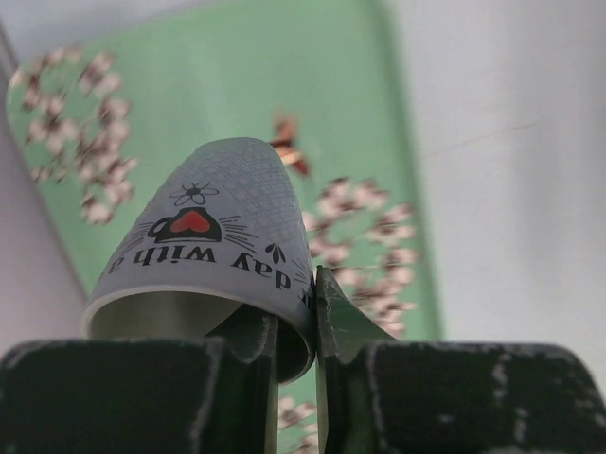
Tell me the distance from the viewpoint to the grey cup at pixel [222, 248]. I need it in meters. about 0.098 m
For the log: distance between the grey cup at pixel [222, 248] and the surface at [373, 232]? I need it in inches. about 9.1 in
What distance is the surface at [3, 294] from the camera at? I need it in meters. about 0.340 m
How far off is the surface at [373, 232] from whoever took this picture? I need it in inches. about 12.4 in
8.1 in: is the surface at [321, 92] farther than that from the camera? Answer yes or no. yes
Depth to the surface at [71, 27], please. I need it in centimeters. about 28.1 cm
